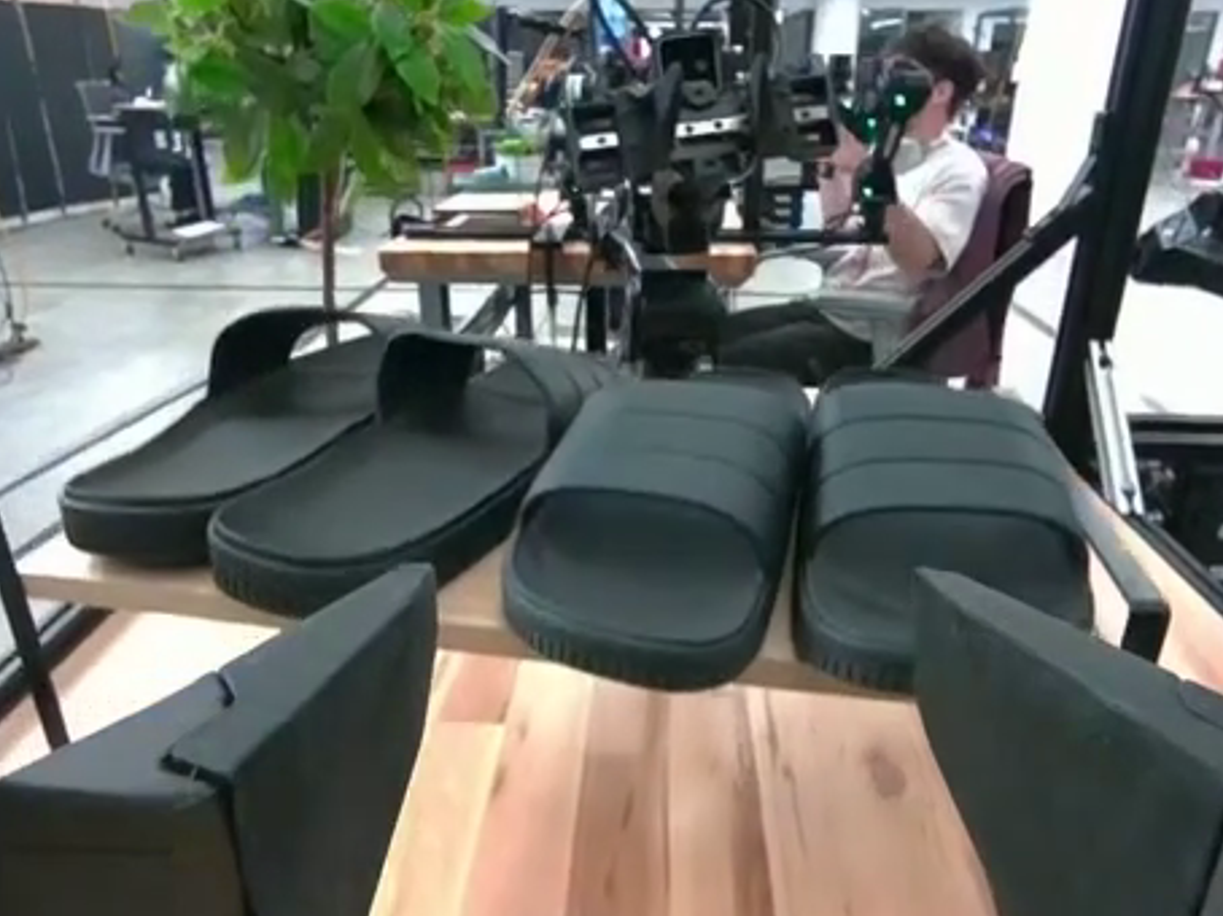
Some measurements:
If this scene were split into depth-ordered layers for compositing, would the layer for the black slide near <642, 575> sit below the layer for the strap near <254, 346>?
no

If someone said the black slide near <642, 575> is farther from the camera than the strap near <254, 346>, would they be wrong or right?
wrong

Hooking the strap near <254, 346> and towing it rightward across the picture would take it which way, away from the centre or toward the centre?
toward the centre

